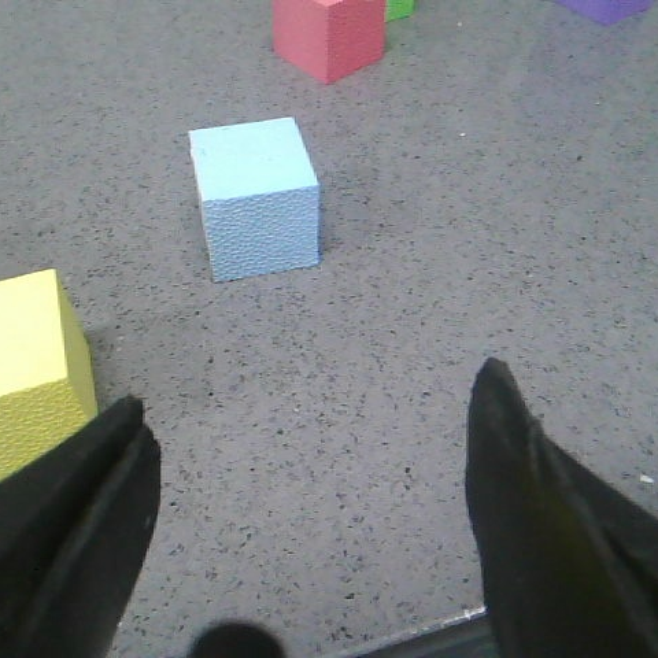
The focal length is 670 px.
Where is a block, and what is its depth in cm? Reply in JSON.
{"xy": [257, 177], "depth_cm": 34.3}
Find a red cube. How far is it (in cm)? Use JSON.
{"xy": [329, 37], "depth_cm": 47.9}
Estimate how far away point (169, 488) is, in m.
0.295
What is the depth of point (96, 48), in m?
0.537
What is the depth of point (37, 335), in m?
0.274
